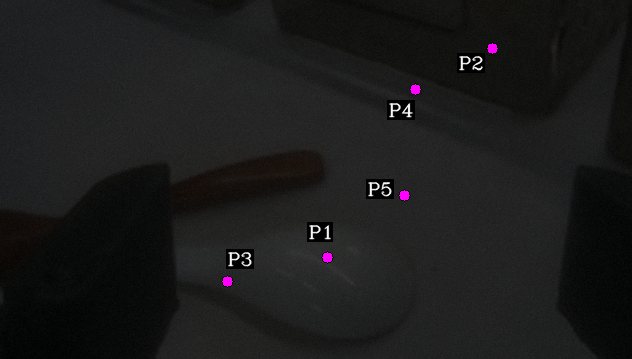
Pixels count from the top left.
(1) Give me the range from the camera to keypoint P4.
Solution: Its depth is about 279 mm.
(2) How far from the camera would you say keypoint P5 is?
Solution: Depth: 241 mm.
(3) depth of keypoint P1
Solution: I'd say 223 mm.
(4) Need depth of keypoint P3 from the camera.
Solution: 225 mm or so.
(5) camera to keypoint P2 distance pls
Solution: Maybe 240 mm.
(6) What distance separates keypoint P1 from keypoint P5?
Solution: Estimated: 40 mm.
